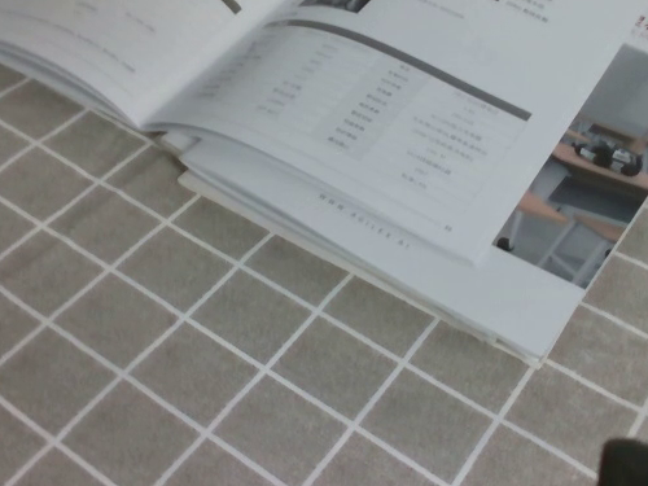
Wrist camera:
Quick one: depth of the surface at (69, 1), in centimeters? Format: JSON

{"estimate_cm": 50}

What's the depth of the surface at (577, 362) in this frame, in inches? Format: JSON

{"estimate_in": 14}

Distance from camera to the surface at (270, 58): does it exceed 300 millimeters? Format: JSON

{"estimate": true}

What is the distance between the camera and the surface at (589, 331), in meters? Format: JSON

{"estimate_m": 0.36}

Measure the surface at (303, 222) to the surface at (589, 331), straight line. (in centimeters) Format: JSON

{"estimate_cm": 15}

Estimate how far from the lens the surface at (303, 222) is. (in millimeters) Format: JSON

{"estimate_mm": 390}

